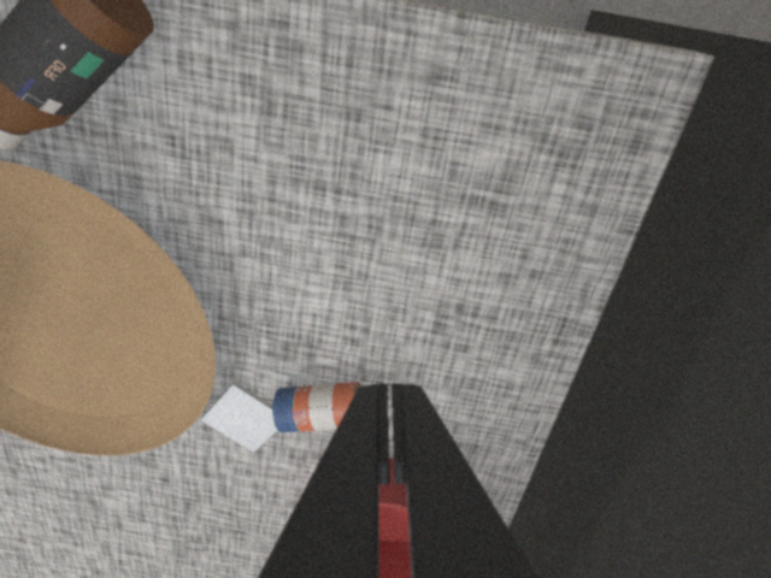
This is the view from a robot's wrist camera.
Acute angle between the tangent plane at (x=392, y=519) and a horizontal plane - 0°
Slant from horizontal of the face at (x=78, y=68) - 45°
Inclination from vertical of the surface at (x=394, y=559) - 1°
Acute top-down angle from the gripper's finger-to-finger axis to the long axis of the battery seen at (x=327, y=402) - 9°
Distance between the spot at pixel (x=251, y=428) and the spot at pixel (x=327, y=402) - 90mm
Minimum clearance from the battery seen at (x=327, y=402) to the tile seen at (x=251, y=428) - 8mm
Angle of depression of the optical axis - 59°
